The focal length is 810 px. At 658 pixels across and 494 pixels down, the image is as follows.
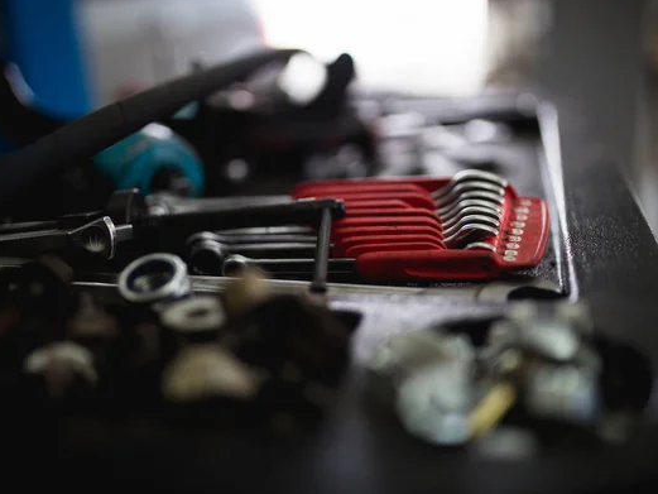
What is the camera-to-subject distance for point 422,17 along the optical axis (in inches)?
93.2

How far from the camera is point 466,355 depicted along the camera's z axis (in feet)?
1.35

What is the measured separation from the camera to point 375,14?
2.39 m

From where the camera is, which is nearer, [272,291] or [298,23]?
[272,291]

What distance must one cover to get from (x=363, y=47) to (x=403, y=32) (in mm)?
129

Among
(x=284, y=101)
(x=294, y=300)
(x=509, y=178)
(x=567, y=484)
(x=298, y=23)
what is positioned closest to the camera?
(x=567, y=484)

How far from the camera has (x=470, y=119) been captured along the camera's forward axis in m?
1.08

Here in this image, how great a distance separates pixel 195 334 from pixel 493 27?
1.85m

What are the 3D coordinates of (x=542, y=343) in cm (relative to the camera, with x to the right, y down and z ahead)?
(10, 5, 39)

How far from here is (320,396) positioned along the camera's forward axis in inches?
15.1

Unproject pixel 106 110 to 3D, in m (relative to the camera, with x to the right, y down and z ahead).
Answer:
(-0.16, -0.10, 0.60)

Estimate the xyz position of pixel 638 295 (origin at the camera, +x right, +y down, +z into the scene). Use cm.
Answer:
(18, 3, 46)

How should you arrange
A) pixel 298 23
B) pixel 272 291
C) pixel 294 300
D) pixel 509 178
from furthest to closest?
pixel 298 23
pixel 509 178
pixel 272 291
pixel 294 300

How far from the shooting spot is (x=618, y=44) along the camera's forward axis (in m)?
1.86

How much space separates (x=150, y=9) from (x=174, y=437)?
2.38 metres

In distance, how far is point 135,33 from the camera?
2.58m

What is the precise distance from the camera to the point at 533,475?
33cm

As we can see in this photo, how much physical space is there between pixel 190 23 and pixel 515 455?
2413 mm

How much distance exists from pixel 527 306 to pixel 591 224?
0.21m

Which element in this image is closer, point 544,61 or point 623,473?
point 623,473

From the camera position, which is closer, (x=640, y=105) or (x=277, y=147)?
(x=277, y=147)

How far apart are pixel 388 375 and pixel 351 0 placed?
2.16m

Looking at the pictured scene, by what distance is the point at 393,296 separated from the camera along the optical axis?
0.49 metres
